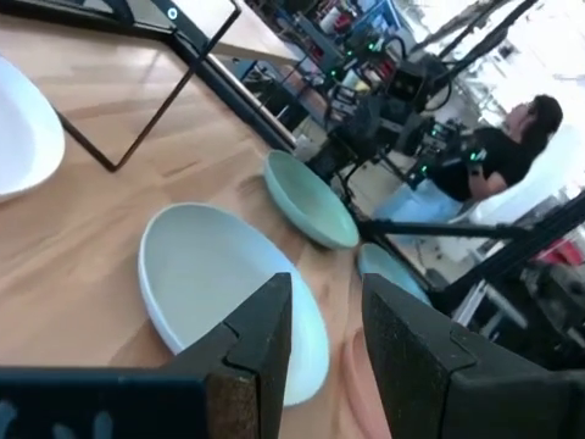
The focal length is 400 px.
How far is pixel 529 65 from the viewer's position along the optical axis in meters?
4.30

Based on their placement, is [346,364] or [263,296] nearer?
[263,296]

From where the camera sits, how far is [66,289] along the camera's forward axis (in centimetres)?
25.1

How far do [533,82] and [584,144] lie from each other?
86.5 centimetres

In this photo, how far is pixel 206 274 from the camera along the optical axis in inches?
14.10

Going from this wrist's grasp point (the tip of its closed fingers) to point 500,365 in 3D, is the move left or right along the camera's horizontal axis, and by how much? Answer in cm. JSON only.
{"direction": "right", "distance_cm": 2.1}

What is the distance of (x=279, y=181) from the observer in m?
0.63

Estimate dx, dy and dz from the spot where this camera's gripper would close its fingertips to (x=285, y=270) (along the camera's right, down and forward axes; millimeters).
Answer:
(-18, 34, 313)

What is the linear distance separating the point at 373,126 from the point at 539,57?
4811mm

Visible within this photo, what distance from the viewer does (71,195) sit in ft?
1.01

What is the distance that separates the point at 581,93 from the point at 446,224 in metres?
4.49

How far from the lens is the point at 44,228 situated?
27.0 cm

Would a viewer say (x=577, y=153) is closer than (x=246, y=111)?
No

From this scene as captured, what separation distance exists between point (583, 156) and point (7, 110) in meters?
4.98

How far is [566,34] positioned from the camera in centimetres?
407.8

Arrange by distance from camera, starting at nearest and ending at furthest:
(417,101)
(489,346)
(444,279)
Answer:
(489,346)
(417,101)
(444,279)

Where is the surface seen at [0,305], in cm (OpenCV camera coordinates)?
(-16.1, 4.7, 21.6)

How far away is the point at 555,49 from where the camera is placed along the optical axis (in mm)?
4161

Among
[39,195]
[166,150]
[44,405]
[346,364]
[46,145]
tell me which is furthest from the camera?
[166,150]

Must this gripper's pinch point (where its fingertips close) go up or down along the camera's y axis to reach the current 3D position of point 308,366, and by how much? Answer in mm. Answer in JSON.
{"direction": "down", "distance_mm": 109}

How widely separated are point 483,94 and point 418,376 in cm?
517.4

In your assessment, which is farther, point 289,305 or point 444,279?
point 444,279

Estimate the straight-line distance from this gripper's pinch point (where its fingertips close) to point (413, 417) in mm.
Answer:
42

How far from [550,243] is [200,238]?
2.050 feet

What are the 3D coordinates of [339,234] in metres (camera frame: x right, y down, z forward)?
(0.074, 0.024, 0.623)

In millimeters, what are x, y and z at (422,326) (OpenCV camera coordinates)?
(25, 20, 74)

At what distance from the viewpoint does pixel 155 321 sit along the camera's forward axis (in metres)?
0.26
